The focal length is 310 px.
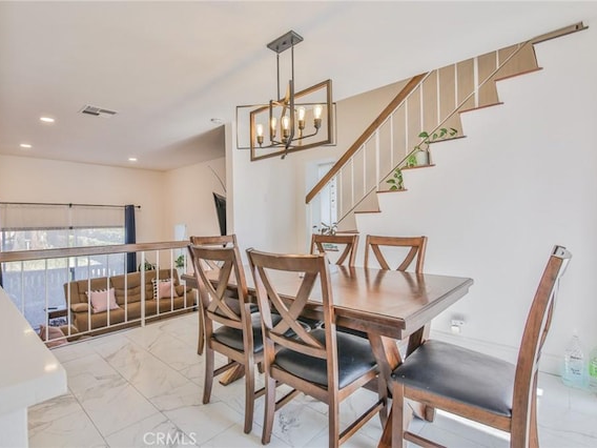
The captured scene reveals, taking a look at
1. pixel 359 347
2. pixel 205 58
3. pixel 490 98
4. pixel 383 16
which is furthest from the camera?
pixel 490 98

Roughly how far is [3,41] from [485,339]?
4.24m

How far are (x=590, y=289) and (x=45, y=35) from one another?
412cm

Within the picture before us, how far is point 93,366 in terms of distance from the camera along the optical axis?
8.17 ft

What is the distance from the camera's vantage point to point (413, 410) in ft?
5.91

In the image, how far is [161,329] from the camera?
330 centimetres

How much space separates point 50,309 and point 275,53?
242 inches

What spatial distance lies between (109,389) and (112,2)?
97.0 inches

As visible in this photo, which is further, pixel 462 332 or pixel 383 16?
pixel 462 332

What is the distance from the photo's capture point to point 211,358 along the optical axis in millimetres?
1955

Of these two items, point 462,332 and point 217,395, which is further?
point 462,332

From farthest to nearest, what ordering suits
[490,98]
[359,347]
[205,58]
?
[490,98]
[205,58]
[359,347]

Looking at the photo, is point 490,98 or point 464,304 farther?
point 490,98

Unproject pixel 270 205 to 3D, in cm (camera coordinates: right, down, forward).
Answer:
(-40, -26, 447)

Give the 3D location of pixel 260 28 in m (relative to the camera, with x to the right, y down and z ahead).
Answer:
(-0.26, -1.29, 2.06)

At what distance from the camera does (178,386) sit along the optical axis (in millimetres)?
2186

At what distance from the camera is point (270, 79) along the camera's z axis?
2783 millimetres

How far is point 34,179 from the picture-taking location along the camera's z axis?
18.5ft

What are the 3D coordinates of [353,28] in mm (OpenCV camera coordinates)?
(368, -1308, 2100)

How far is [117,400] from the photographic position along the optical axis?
2.02m

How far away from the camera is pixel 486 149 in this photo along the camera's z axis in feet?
8.43

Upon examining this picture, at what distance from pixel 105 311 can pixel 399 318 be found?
5625 millimetres

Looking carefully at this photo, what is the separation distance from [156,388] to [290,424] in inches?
40.0
